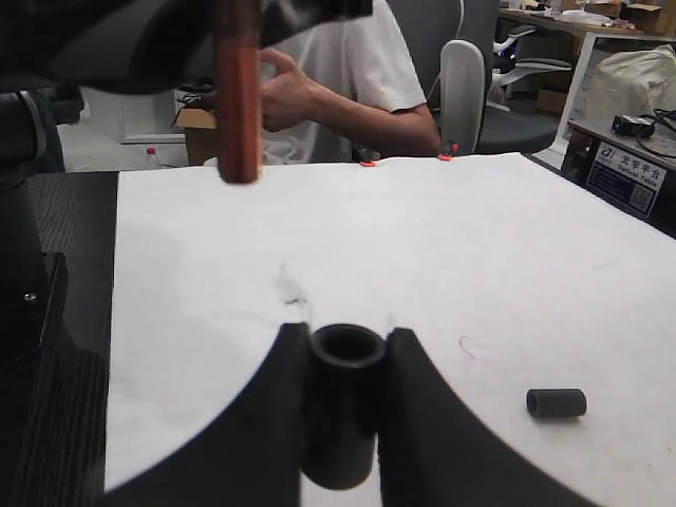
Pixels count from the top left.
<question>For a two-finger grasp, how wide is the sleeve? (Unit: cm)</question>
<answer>1.8</answer>
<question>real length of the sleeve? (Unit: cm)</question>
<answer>3.8</answer>
